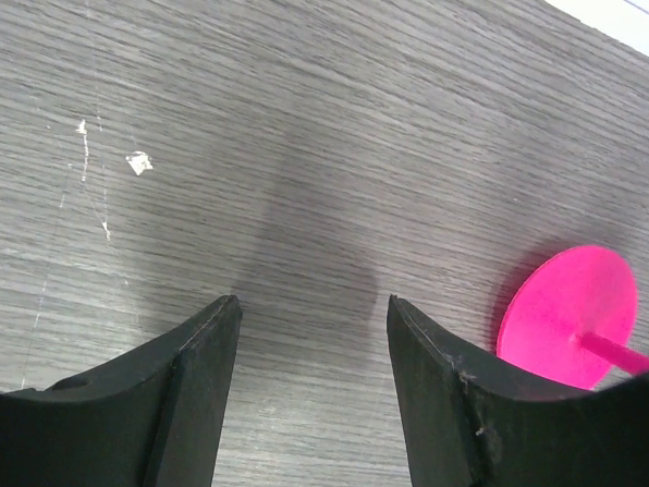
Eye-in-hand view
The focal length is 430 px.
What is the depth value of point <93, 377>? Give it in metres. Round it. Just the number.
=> 0.08
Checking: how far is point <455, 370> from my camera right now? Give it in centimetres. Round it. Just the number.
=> 8
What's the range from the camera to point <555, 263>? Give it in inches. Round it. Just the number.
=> 7
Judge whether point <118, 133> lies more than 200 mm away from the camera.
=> Nope.
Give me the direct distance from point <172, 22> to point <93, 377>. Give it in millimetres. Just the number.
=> 111
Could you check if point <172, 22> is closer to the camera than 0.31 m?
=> Yep.
